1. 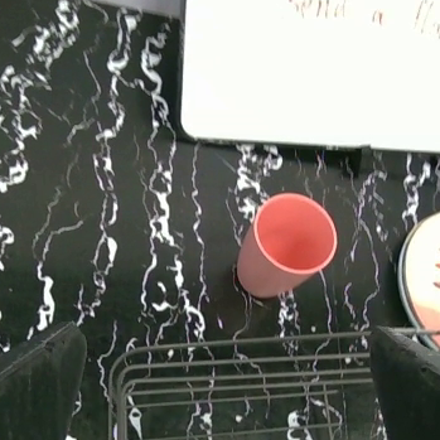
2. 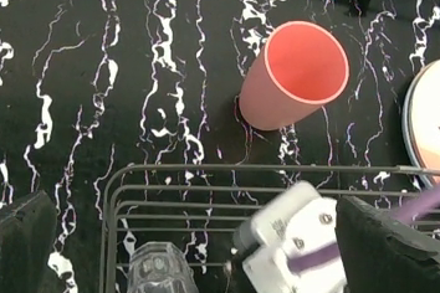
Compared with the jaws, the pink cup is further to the right in the image.
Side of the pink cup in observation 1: right.
